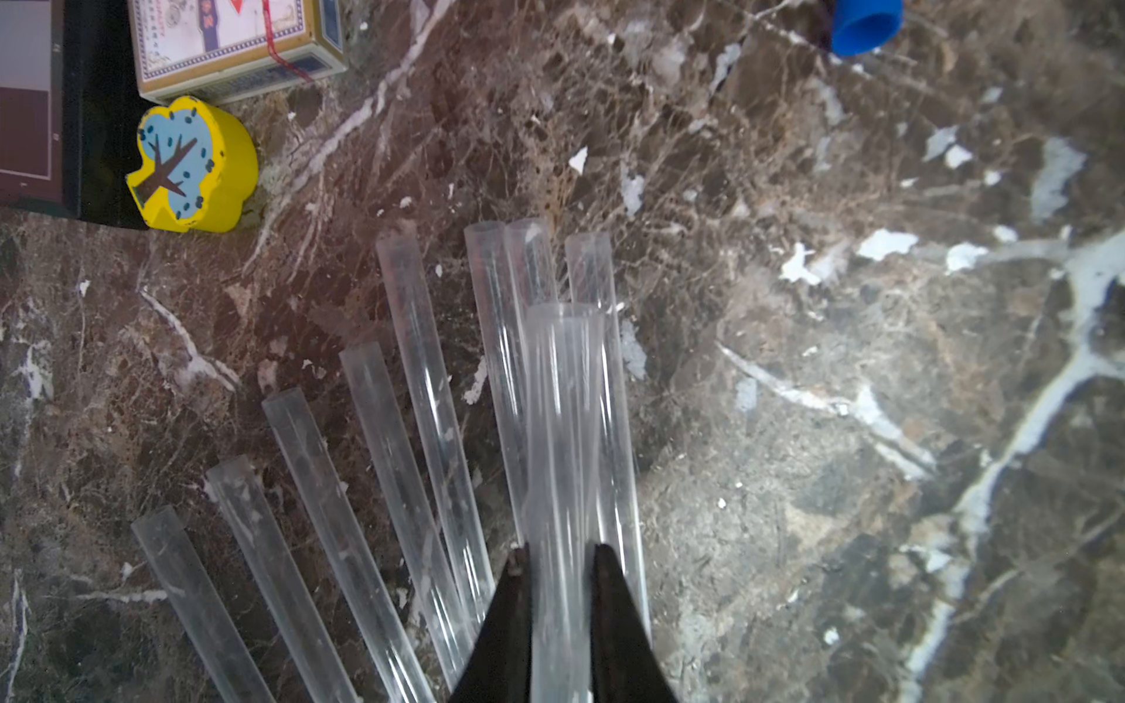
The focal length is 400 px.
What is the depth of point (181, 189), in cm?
16.5
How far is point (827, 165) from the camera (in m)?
0.123
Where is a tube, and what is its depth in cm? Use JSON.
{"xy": [158, 531], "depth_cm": 20.2}
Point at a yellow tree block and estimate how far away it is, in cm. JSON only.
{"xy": [193, 184], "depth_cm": 16.3}
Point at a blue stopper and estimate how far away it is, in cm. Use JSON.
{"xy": [853, 42], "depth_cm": 11.5}
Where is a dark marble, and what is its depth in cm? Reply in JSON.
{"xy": [834, 582], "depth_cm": 13.1}
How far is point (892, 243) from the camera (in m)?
0.120
